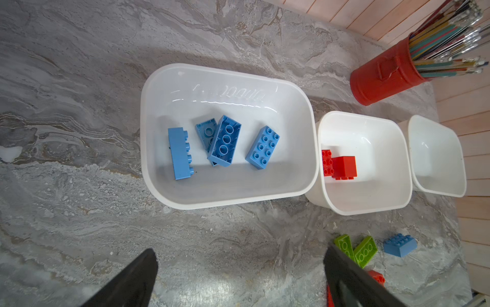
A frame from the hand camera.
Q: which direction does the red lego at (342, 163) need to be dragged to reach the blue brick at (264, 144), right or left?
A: left
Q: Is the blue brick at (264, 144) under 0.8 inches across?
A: no
